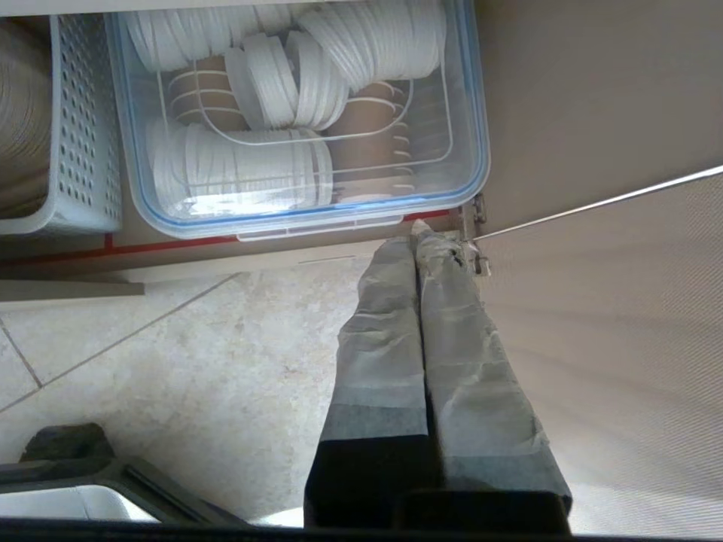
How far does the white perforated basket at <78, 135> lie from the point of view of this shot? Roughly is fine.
46 cm
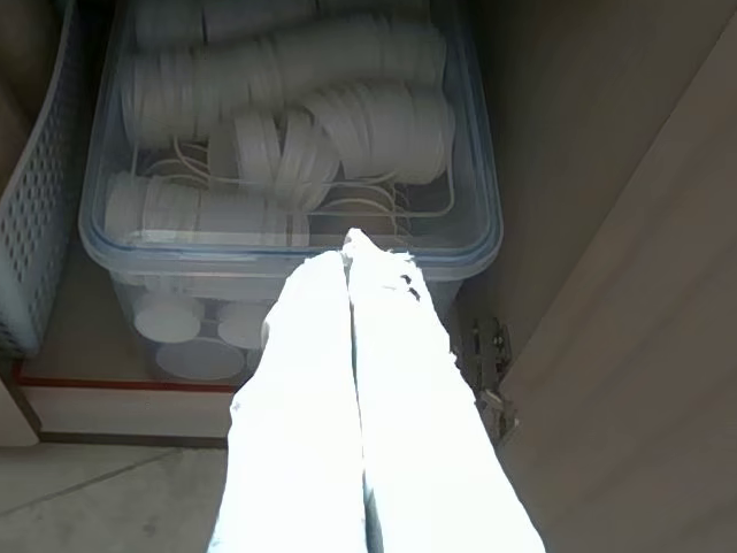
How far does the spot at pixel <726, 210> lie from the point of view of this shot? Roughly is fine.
32 cm
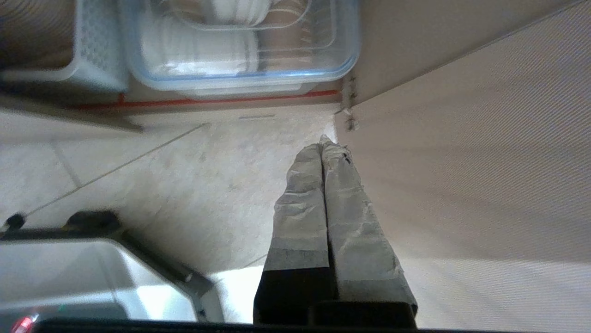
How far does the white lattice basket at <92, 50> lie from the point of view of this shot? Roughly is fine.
43 cm
